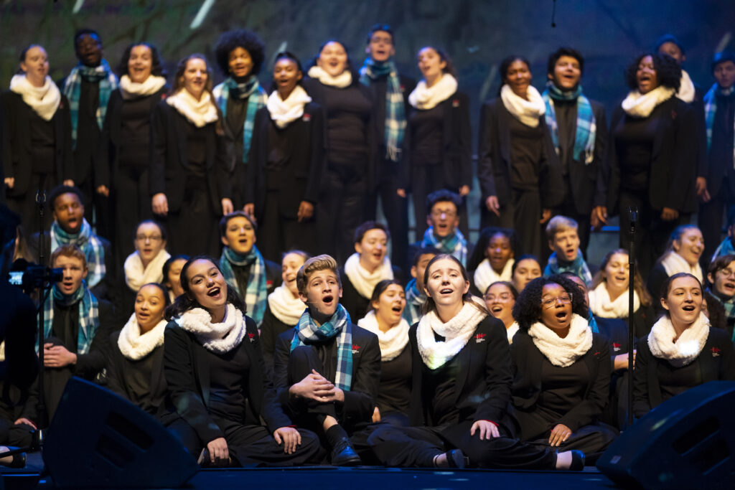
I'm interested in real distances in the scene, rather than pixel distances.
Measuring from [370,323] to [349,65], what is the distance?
3.83 metres

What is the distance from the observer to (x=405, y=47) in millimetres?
18734

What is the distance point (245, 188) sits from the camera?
583 inches

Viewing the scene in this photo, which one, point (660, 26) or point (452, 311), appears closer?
point (452, 311)

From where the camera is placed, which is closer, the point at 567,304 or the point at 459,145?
the point at 567,304

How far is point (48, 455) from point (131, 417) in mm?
355

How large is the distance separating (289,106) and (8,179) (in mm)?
2021

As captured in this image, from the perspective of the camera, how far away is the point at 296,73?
14.7 metres

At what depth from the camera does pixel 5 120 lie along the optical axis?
14953 millimetres

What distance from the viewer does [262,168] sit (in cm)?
1466

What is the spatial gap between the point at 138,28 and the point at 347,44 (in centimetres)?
181

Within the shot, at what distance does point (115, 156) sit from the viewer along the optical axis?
49.5ft

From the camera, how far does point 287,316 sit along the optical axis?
41.6 ft

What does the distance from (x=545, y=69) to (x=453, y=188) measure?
3.65 m

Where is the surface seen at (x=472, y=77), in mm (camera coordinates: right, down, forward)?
(910, -1448, 18750)

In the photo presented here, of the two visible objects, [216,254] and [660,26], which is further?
[660,26]

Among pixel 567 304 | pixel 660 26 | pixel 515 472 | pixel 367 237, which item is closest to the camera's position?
pixel 515 472

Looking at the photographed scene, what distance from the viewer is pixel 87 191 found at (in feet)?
50.3

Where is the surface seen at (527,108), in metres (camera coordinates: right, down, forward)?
(1.09, -0.93, 14.81)

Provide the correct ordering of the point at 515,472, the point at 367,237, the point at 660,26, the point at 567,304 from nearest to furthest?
the point at 515,472 < the point at 567,304 < the point at 367,237 < the point at 660,26

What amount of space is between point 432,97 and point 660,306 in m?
2.82

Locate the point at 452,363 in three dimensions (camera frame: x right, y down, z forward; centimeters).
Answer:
(41, 57, 1041)

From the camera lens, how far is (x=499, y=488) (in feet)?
26.7
